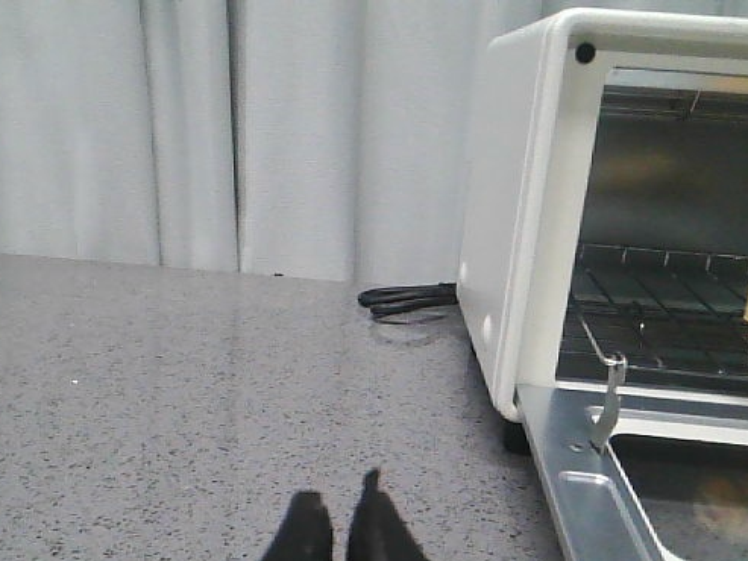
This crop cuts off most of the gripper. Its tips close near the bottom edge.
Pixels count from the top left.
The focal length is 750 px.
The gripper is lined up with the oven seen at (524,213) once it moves 8.0 cm right and 0.9 cm up.
